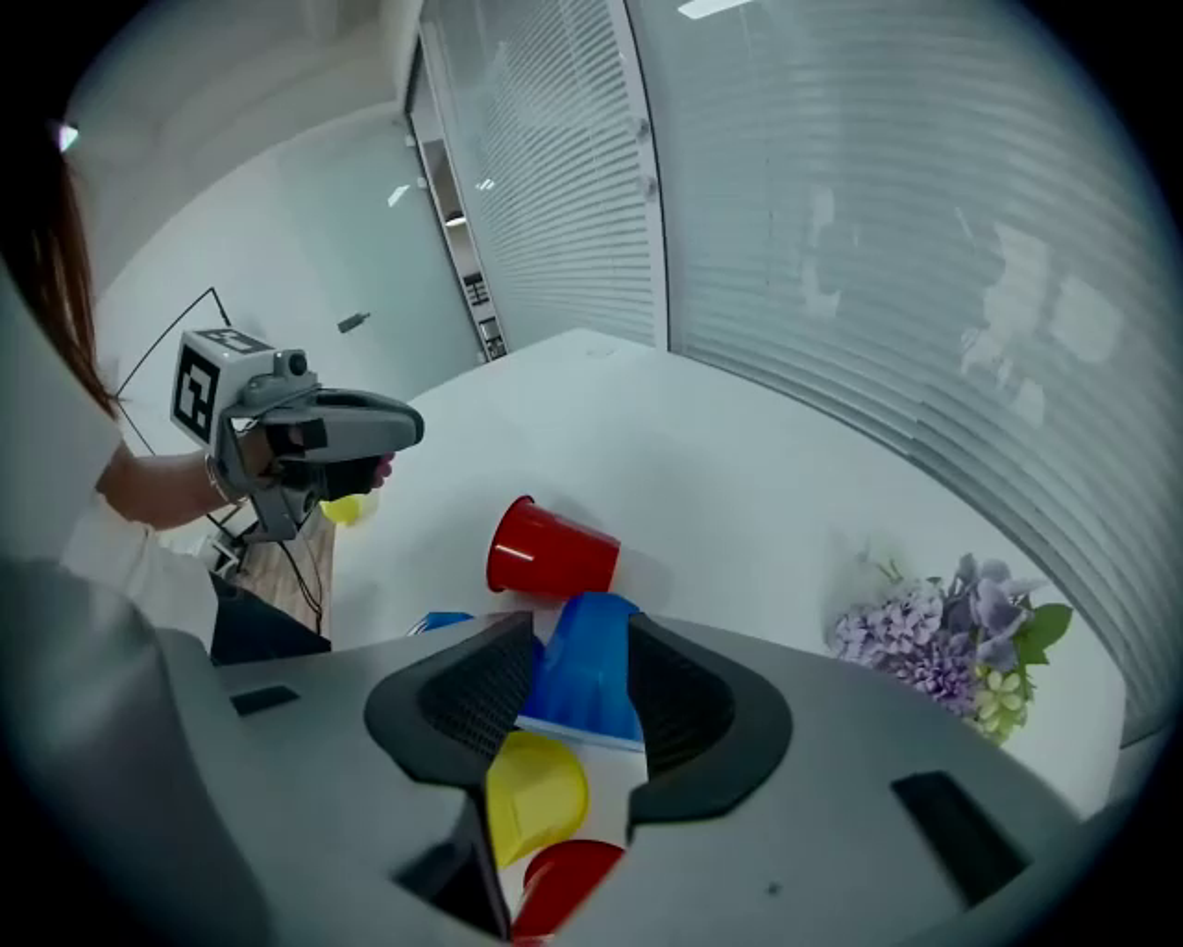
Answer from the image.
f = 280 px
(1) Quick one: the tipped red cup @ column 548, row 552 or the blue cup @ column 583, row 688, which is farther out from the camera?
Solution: The tipped red cup.
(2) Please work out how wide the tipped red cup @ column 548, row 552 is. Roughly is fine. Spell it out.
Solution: Three inches.
